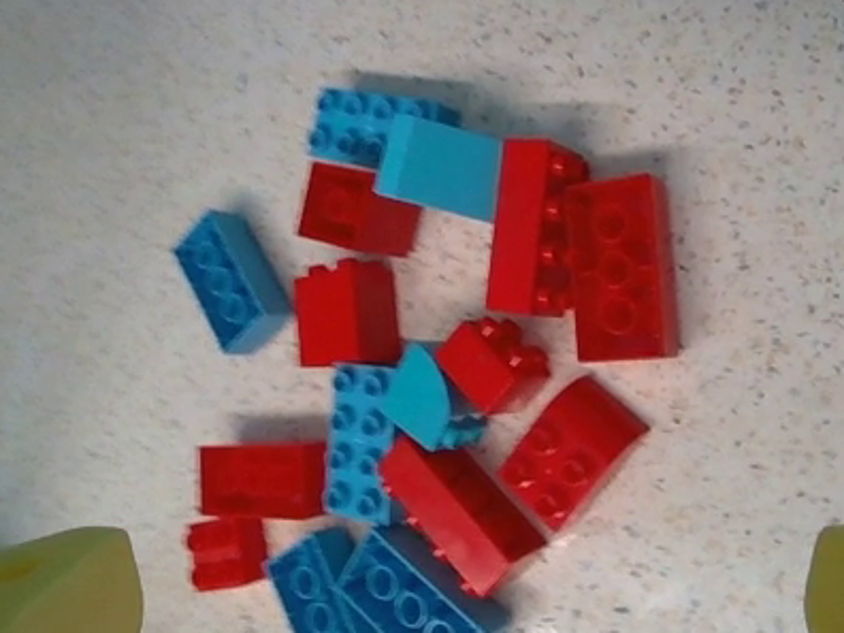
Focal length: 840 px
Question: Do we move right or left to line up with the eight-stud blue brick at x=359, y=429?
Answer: left

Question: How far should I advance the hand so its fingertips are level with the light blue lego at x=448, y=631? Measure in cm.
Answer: about 15.3 cm

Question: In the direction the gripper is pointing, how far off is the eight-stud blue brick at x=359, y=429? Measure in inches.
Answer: about 8.2 in

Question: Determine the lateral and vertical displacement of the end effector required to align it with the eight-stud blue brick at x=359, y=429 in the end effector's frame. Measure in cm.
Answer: 4.3 cm to the left and 14.3 cm down

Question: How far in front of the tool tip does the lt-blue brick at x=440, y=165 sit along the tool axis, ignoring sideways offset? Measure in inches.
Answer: about 9.1 in

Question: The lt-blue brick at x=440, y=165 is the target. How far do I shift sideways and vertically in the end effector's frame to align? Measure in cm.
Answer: 1.0 cm to the left and 3.6 cm down

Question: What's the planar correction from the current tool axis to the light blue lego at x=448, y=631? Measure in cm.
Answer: 0.6 cm to the left and 19.6 cm down

